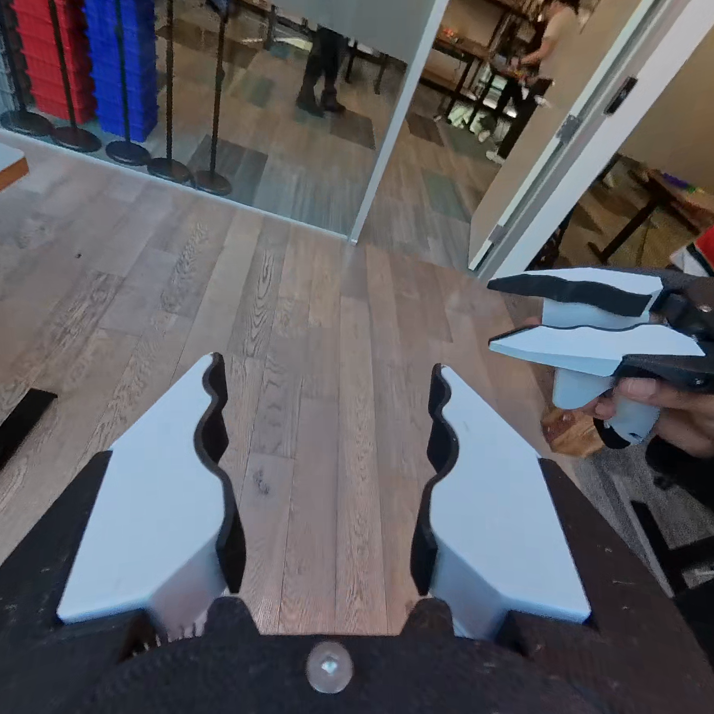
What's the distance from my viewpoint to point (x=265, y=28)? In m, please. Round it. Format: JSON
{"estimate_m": 2.8}

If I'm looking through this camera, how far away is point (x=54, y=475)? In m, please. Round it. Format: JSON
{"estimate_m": 1.1}

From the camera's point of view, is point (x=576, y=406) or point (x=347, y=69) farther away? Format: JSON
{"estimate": "point (x=347, y=69)"}

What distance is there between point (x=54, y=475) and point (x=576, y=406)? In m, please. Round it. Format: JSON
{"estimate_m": 1.4}

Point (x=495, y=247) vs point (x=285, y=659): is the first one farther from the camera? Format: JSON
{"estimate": true}

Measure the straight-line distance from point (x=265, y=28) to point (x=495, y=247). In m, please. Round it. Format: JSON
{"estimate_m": 2.1}

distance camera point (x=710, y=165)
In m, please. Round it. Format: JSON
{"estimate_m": 2.5}

